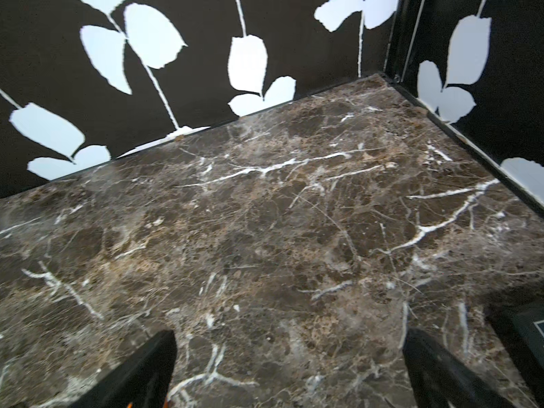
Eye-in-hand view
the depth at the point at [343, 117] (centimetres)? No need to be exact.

41 cm or so.

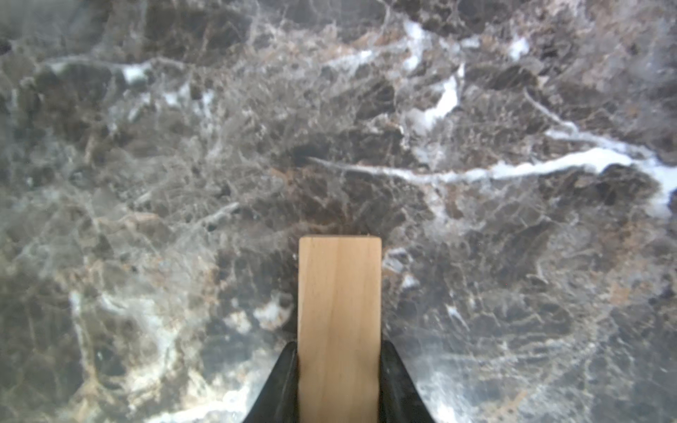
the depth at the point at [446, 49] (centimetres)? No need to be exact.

10 cm or so.

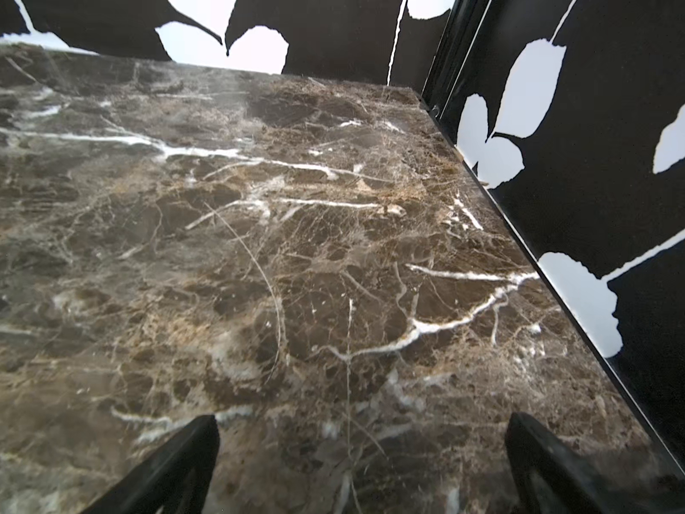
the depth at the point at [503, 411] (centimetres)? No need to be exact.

16 cm or so.

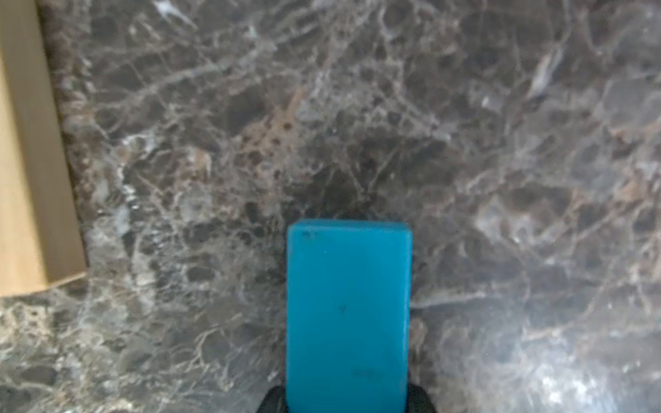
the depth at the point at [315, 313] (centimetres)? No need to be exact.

8 cm or so.

